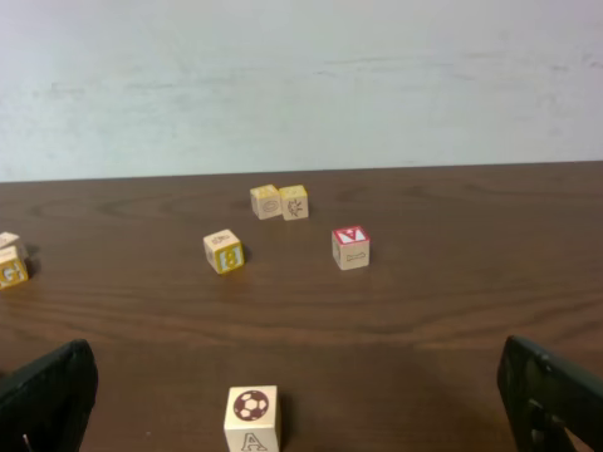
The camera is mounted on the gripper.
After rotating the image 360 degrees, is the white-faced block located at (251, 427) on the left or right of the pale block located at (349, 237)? Left
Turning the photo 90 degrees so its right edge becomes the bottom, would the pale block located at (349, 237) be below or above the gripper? Below
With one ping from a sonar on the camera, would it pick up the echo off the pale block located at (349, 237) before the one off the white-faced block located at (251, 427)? No
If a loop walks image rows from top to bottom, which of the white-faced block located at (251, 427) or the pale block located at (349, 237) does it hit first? The pale block
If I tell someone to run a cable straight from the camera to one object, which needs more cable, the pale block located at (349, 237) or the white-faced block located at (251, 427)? The pale block
